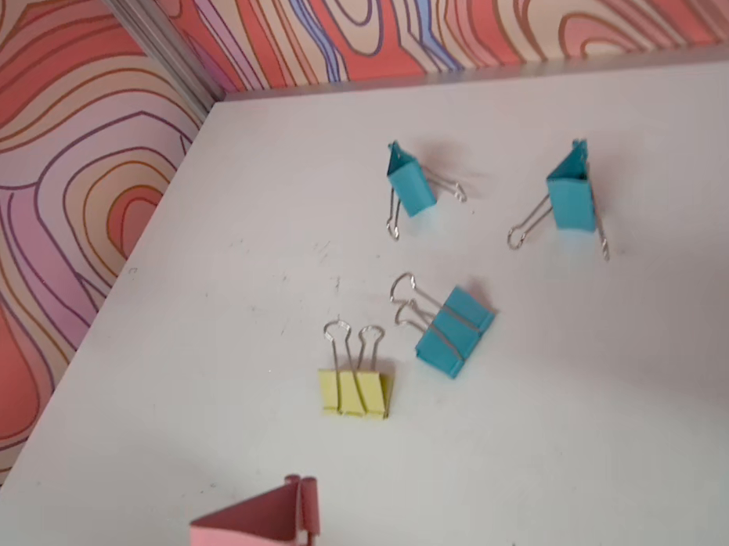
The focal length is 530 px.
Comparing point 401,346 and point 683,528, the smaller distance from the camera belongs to point 683,528.
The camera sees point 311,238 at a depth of 0.501 metres.
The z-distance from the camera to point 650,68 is 0.438 metres.
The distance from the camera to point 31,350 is 0.576 metres.
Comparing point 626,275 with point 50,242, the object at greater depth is point 50,242.
